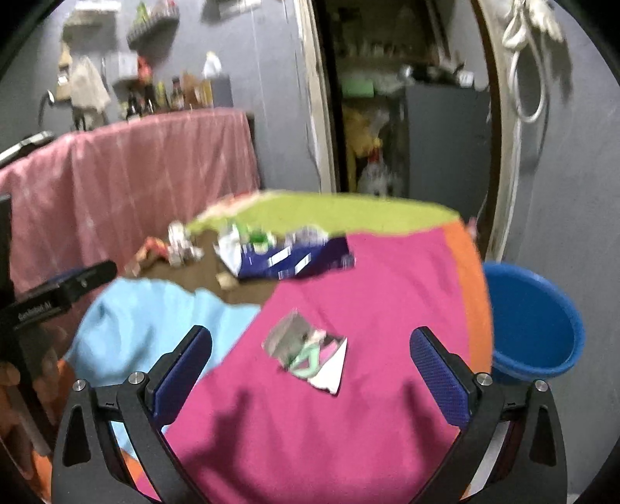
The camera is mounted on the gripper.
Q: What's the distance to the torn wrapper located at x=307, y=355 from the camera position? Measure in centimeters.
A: 15.7
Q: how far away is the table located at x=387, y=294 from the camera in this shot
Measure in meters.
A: 0.201
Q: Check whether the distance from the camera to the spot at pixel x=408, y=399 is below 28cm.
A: yes
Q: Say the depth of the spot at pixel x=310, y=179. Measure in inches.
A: 32.5
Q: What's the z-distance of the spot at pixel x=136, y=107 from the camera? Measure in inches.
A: 23.5
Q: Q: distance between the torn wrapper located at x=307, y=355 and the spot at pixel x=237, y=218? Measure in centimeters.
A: 32.1
